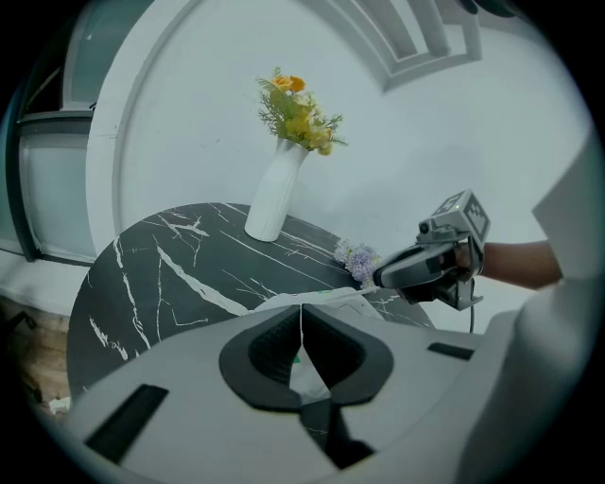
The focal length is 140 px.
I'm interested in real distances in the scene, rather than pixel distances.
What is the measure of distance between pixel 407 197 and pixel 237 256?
66.4 centimetres

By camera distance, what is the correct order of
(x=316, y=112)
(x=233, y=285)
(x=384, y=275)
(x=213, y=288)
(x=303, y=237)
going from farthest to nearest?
1. (x=303, y=237)
2. (x=316, y=112)
3. (x=233, y=285)
4. (x=213, y=288)
5. (x=384, y=275)

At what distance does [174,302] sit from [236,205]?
16.67 inches

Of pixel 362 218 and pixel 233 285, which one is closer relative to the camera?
pixel 233 285

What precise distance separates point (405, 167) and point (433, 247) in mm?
577

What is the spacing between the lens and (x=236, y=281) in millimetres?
206

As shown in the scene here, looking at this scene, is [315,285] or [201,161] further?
[201,161]

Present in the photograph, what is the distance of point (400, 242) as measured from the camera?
531 millimetres

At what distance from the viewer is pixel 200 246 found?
233mm

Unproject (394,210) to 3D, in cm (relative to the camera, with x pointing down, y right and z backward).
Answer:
(-12.8, 40.8, -55.7)

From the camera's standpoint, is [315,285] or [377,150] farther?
[377,150]

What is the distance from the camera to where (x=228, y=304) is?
165 millimetres

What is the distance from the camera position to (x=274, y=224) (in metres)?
0.341

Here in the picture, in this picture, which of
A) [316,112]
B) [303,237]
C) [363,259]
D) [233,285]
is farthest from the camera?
[303,237]

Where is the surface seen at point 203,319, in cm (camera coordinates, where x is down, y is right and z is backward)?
(9.2, -11.3, -13.2)

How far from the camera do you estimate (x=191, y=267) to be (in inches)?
7.25

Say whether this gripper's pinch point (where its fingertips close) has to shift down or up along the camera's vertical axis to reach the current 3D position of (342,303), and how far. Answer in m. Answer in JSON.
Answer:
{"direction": "down", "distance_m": 0.031}

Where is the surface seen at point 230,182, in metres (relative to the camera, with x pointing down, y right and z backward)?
(-0.205, -0.260, -0.466)

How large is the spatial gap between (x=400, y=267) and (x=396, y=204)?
54.0cm

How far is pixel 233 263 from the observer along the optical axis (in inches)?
9.29

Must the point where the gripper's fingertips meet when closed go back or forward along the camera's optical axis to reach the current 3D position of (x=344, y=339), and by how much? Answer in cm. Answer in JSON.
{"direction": "back", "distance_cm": 5.0}

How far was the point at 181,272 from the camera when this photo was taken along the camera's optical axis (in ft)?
0.545

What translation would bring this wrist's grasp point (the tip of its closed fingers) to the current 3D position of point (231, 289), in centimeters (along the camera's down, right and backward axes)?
(2.0, -11.0, -7.7)

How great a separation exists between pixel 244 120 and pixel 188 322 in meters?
0.554

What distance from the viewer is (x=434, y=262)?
12.7 centimetres

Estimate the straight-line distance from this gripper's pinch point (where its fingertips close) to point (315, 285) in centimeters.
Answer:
17.6

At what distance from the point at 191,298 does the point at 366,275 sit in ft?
1.204
